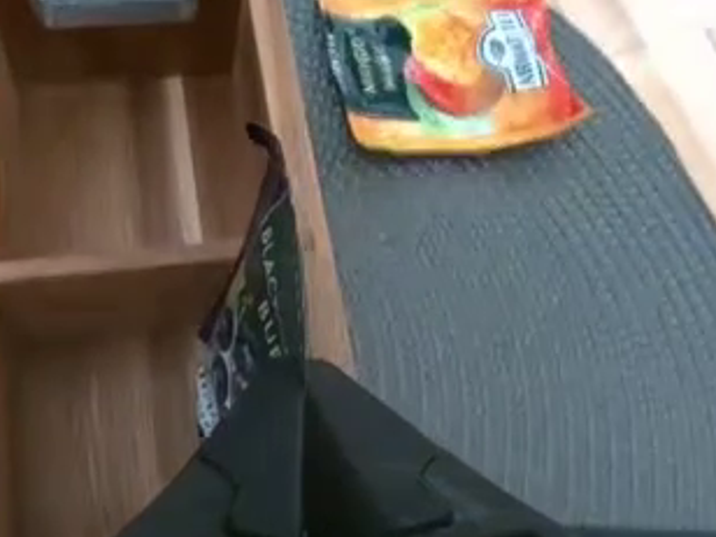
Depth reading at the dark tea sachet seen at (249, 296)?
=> 129 mm, roughly.
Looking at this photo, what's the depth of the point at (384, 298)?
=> About 209 mm from the camera.
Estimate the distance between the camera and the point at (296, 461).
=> It's about 73 mm away.
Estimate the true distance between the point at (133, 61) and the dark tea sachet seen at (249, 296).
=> Just about 106 mm.
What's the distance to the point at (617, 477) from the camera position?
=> 203 mm, roughly.
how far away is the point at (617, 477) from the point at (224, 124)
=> That's roughly 138 mm.
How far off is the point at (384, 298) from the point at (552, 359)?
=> That's roughly 47 mm.
